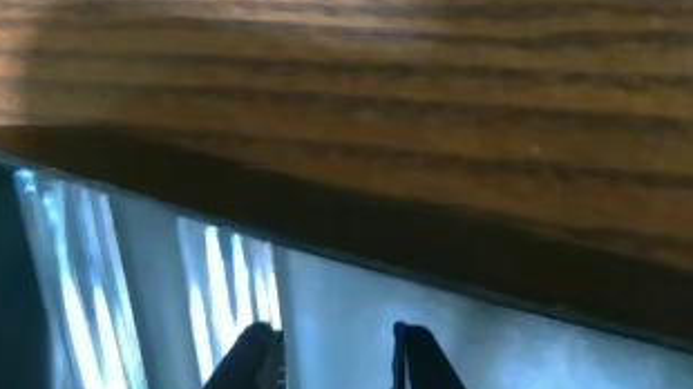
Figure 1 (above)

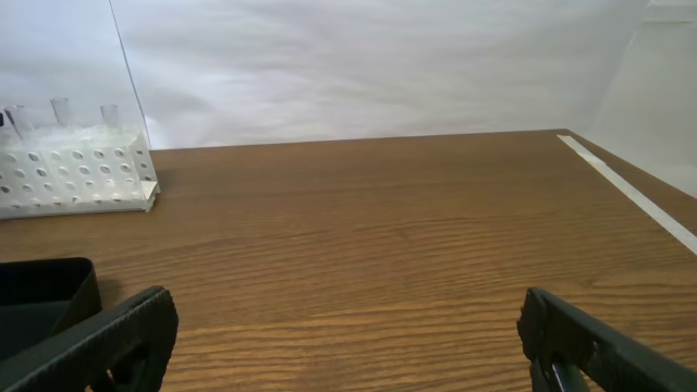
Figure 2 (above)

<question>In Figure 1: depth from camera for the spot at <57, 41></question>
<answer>Roughly 16.0 centimetres from the viewpoint.</answer>
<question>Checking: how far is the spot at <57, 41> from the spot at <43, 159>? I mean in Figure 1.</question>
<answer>Roughly 4.6 centimetres in a straight line.</answer>
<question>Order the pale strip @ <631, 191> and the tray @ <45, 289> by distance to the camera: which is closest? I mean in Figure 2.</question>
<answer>That's the tray.</answer>
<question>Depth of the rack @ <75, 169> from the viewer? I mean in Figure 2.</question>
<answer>It's about 40.0 centimetres away.</answer>
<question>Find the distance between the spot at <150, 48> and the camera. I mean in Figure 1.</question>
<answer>Approximately 15.0 centimetres.</answer>
